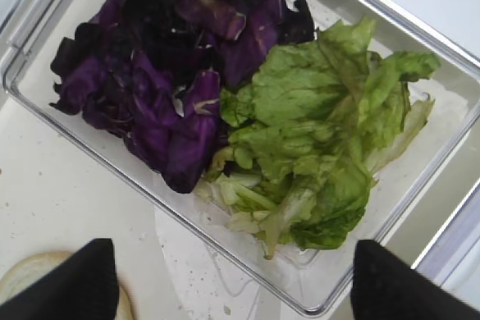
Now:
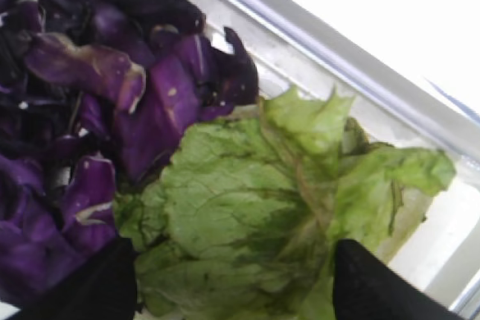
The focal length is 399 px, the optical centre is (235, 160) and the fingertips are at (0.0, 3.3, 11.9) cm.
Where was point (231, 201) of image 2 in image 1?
[296, 95]
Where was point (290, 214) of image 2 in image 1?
[335, 99]
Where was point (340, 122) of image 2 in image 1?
[368, 34]
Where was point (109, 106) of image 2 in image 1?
[219, 40]
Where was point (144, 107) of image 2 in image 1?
[242, 39]
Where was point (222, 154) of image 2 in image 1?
[292, 65]
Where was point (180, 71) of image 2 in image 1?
[267, 17]
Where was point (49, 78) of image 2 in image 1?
[188, 17]
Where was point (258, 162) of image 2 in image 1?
[315, 71]
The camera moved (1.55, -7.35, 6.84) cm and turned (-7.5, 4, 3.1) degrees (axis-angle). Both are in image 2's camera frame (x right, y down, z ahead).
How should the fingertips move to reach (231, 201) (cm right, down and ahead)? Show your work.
Same point in image 1: (296, 95)
Lens distortion: small
With the camera's turn undone = (296, 95) rotated by (7.5, -4, -3.1) degrees = (264, 38)
Shift in y = 38 - 201 = -163 px
Pixels from centre = 38 - 160 = -122 px
Depth = (focal length * move down - pixels from centre * move ahead) / shift = (399 * (-7.35) - (-122) * 6.84) / (-163) = (-2932.65 - (-834.48)) / (-163) = -2098.17 / (-163) = 12.9 cm
Right of the camera = (x - centre x) * depth / focal length = (231 - 235) * 12.9 / 399 = -0.1 cm
Down from the camera = (y - centre y) * depth / focal length = (201 - 160) * 12.9 / 399 = 1.3 cm
From the fingertips = (right, down, depth) - fingertips = (-0.1, 1.3, 12.9) - (0.0, 3.3, 11.9) = (-0.1, -2.0, 1.0) cm
Between the fingers? no
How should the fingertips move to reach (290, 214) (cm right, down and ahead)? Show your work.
Same point in image 1: (335, 99)
Lens distortion: small
With the camera's turn undone = (335, 99) rotated by (7.5, -4, -3.1) degrees = (303, 41)
Shift in y = 41 - 214 = -173 px
Pixels from centre = 41 - 160 = -119 px
Depth = (focal length * move down - pixels from centre * move ahead) / shift = (399 * (-7.35) - (-119) * 6.84) / (-173) = (-2932.65 - (-813.96)) / (-173) = -2118.69 / (-173) = 12.2 cm
Right of the camera = (x - centre x) * depth / focal length = (290 - 235) * 12.2 / 399 = 1.7 cm
Down from the camera = (y - centre y) * depth / focal length = (214 - 160) * 12.2 / 399 = 1.7 cm
From the fingertips = (right, down, depth) - fingertips = (1.7, 1.7, 12.2) - (0.0, 3.3, 11.9) = (1.7, -1.6, 0.3) cm
Between the fingers? maybe
